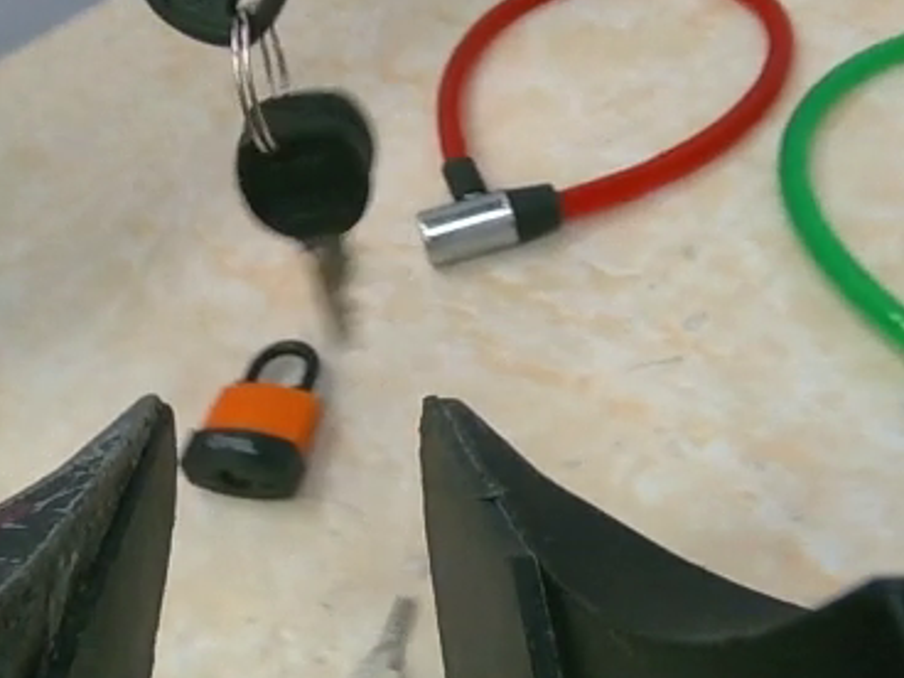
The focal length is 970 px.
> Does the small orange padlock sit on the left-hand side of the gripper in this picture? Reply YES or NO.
YES
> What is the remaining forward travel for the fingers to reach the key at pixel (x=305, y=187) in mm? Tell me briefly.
The key at pixel (x=305, y=187): 35 millimeters.
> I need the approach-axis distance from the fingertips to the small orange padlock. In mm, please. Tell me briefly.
About 106 millimeters.
